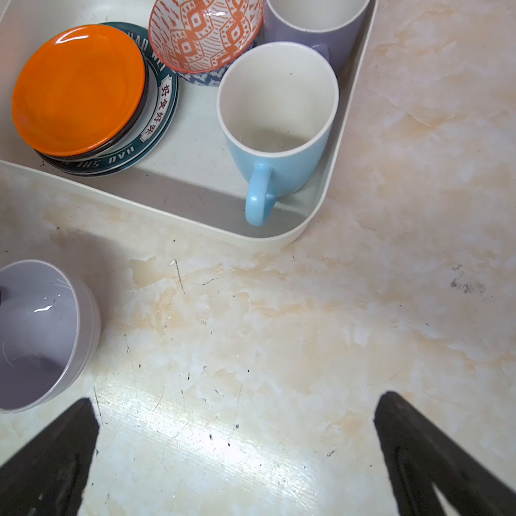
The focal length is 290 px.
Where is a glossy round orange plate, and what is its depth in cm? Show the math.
Position in the image: (80, 84)
Opposite edges: (17, 131), (139, 50)
Size in pixels = √((139 − 17)² + (131 − 50)²) = 146 px
Real size ≈ 15.2 cm
Distance = focal length × real size / size in pixels = 290 × 15.2 / 146 = 30.2 cm
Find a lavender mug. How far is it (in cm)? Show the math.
Position in the image: (321, 33)
Opposite edges: (265, 37), (357, 37)
Size in pixels = 357 − 265 = 92 px
Real size ≈ 7.5 cm
Distance = focal length × real size / size in pixels = 290 × 7.5 / 92 = 23.6 cm
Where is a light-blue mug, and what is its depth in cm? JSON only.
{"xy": [278, 97], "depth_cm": 23.3}
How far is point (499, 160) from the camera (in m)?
0.270
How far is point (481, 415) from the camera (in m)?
0.232
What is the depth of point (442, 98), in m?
0.290
